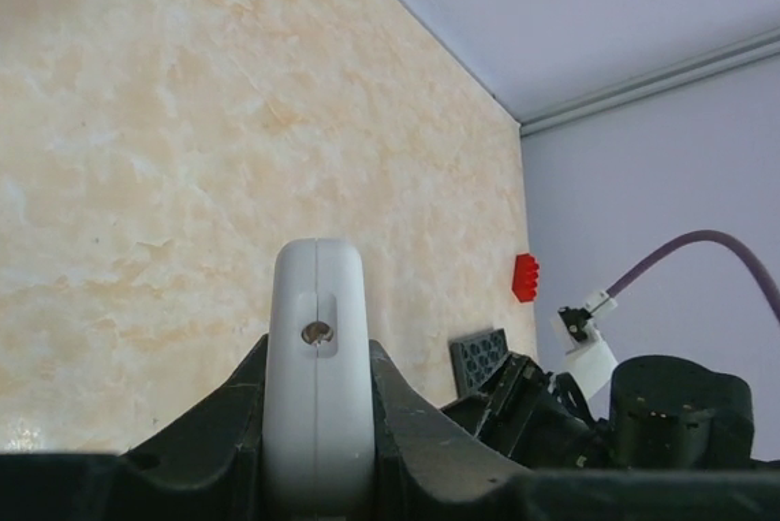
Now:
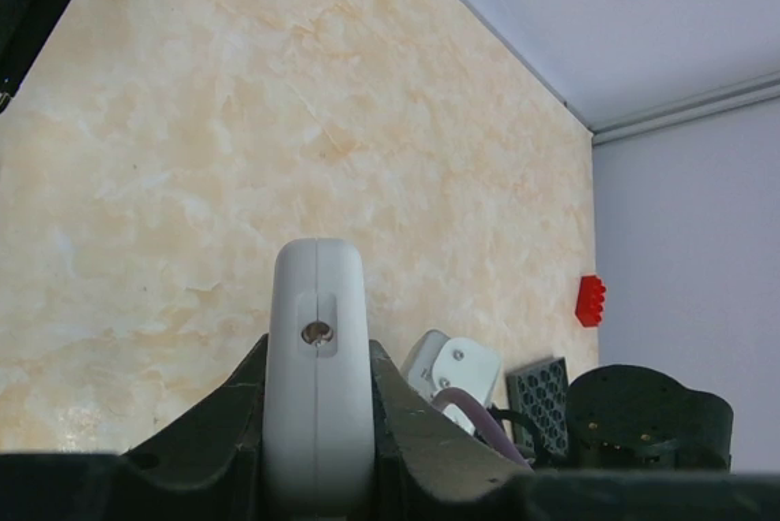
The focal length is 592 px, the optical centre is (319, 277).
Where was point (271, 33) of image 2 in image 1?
[211, 9]
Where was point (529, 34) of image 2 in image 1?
[456, 28]
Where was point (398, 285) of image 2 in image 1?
hidden
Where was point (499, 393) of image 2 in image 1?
[443, 359]
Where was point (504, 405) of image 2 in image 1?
[449, 371]
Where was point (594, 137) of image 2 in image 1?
[522, 128]
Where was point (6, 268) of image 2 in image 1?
out of view
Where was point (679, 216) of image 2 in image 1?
[602, 197]
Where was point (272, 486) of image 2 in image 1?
on the gripper
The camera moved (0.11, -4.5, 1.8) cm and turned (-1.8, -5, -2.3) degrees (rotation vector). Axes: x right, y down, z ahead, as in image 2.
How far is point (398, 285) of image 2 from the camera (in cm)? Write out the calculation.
In image 1: hidden, so can't triangulate
Depth by eye ~ 51.4 cm
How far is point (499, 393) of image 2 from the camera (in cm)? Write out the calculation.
In image 1: (443, 359)
Lens distortion: small
Without the rotation = (443, 359) rotated by (1.8, 5, 2.3) degrees = (494, 348)
Shift in y = 348 - 393 = -45 px
Pixels from centre = 348 - 277 = 71 px
Depth = (focal length * move down - pixels from centre * move ahead) / shift = (592 * (-4.5) - 71 * 1.8) / (-45) = (-2664 - 127.8) / (-45) = -2791.8 / (-45) = 62.0 cm
